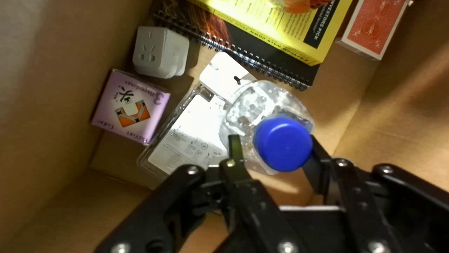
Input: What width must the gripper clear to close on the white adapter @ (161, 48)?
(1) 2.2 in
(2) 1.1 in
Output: 1
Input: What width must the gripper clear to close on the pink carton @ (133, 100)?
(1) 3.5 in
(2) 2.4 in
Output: 2
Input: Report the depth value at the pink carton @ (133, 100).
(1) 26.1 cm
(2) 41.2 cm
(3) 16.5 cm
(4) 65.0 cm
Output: 1
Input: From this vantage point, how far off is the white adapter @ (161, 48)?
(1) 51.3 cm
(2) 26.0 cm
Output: 2
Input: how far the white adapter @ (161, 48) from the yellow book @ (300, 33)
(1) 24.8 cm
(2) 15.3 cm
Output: 2
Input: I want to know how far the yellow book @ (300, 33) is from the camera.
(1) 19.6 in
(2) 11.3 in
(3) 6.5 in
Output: 2
